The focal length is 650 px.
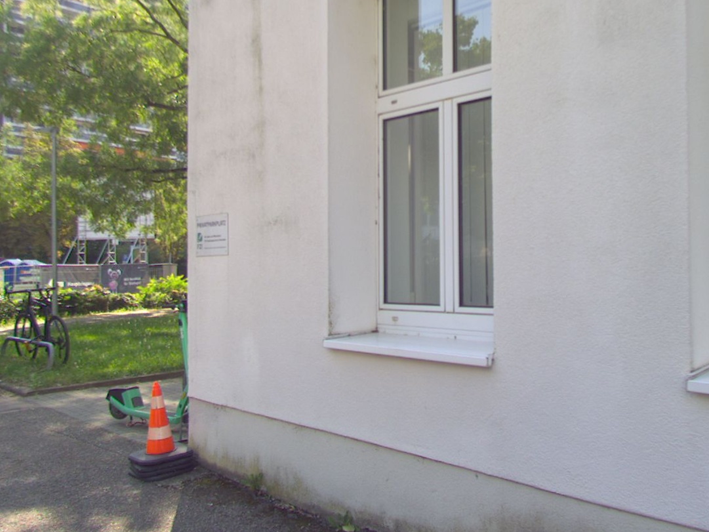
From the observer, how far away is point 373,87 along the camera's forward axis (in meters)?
4.01

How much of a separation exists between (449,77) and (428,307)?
1.28 m

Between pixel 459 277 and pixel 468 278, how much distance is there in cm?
6

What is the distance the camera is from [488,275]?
386 centimetres

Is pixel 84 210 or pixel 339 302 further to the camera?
pixel 84 210

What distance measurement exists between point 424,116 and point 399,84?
1.46ft

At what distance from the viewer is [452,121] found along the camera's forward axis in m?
3.62

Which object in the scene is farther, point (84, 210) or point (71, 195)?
point (84, 210)

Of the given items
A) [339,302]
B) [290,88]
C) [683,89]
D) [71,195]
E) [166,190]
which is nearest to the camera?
[683,89]

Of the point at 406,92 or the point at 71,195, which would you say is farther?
the point at 71,195

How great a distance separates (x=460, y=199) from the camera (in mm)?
3606

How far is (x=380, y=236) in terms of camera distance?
3993 millimetres

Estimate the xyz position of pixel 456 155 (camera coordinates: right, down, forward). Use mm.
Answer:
(683, -710, 4248)

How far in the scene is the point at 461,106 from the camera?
4155 millimetres

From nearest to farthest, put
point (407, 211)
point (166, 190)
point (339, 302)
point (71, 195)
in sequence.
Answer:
1. point (339, 302)
2. point (407, 211)
3. point (71, 195)
4. point (166, 190)

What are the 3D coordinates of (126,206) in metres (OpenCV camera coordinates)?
(-7.60, -1.96, 22.59)

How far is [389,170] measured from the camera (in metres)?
4.01

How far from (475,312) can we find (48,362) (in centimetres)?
746

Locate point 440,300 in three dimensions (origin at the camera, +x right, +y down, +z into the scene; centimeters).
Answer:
(50, 19, 372)

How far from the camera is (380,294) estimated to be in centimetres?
401

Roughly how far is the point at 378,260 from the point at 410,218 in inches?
17.0

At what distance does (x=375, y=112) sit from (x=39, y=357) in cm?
738

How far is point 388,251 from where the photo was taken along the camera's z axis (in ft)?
13.2
